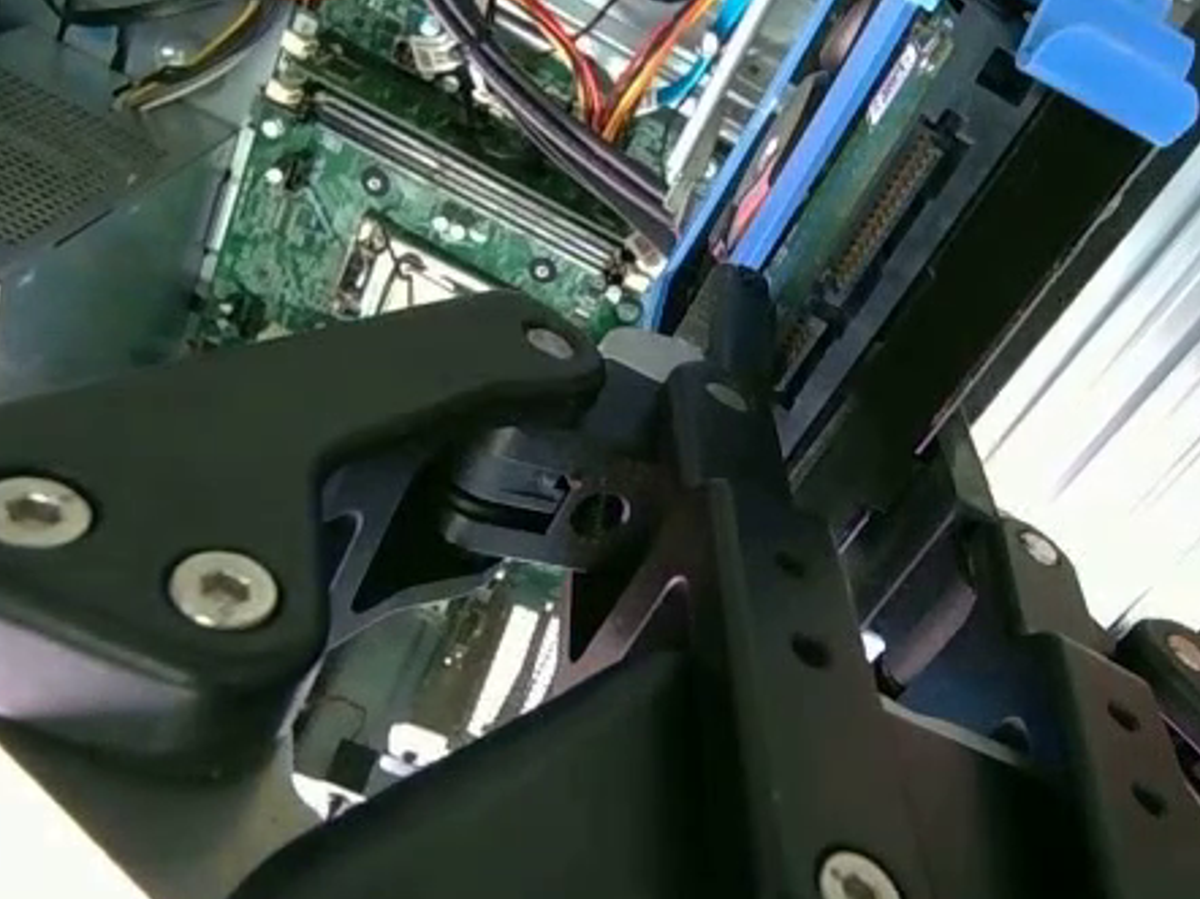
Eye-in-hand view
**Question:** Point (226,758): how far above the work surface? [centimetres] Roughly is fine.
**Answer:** Approx. 38 cm.

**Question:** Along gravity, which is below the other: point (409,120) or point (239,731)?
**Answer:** Point (409,120).

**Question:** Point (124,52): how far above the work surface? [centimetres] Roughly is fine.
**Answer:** Approx. 0 cm.

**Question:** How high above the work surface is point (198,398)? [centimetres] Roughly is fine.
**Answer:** Approx. 35 cm.

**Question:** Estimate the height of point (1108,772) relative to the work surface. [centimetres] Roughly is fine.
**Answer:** Approx. 36 cm.

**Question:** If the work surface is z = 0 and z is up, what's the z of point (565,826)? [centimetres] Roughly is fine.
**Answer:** Approx. 38 cm.

